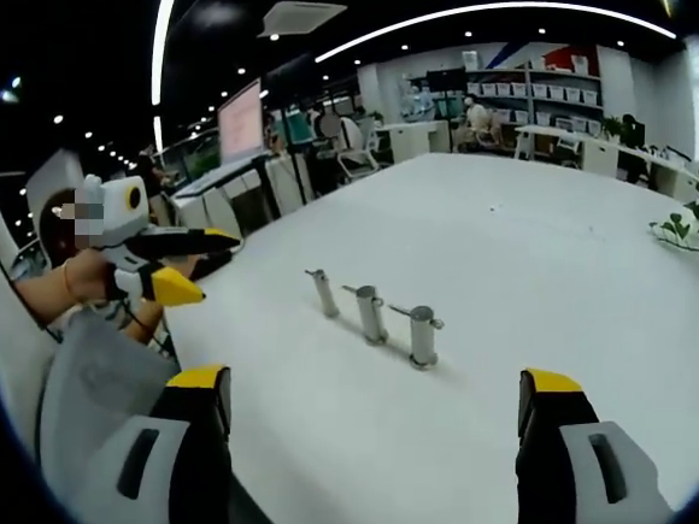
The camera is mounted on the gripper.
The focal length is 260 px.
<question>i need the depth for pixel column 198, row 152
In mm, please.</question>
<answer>4279</answer>
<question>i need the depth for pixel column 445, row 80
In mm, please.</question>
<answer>2954</answer>
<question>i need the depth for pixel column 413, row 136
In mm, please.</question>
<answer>3170</answer>
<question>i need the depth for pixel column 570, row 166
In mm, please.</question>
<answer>2766</answer>
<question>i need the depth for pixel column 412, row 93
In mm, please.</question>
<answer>4526</answer>
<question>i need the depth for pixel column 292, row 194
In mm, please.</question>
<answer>2138</answer>
